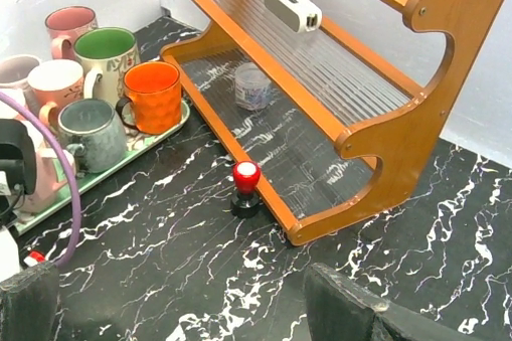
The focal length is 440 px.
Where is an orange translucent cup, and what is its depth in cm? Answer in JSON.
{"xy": [152, 78], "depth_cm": 69.3}
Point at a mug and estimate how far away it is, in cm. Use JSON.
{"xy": [105, 46], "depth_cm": 70.7}
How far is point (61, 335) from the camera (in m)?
0.503
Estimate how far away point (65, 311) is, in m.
0.522
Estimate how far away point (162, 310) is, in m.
0.517
